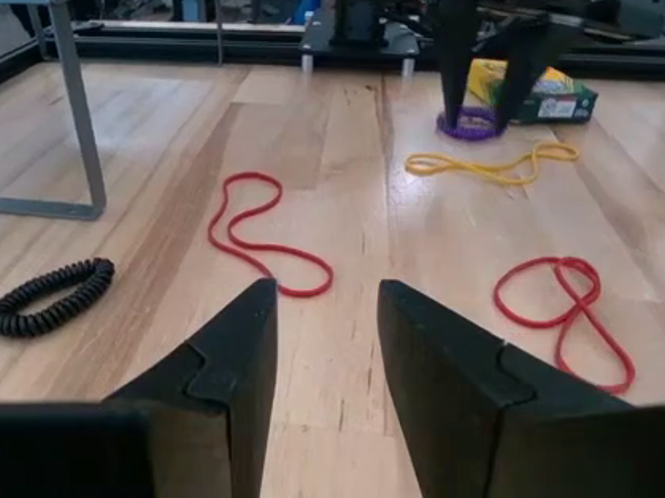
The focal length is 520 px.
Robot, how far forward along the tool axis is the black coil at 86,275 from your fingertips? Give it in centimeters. 13.9
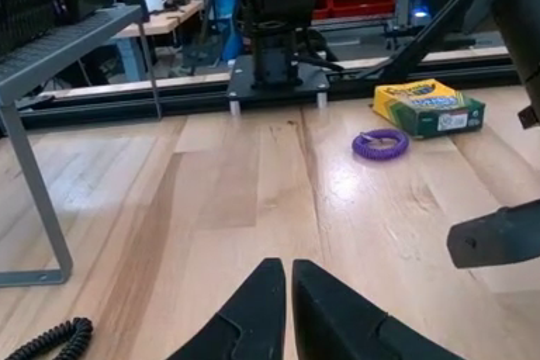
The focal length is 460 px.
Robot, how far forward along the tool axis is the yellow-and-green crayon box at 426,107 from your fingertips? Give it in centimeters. 35.4
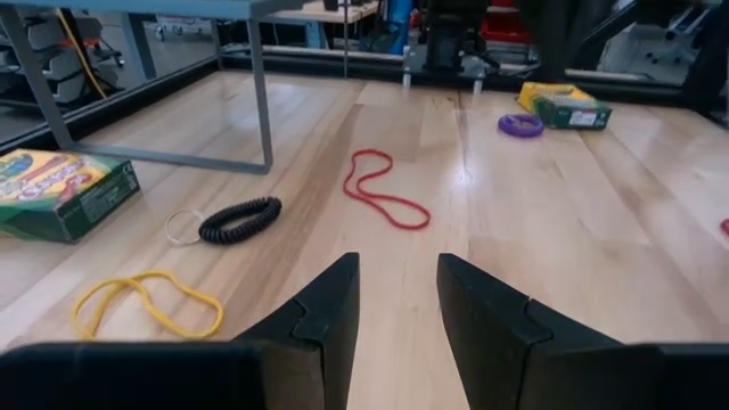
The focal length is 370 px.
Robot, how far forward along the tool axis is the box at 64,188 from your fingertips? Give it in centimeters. 13.9
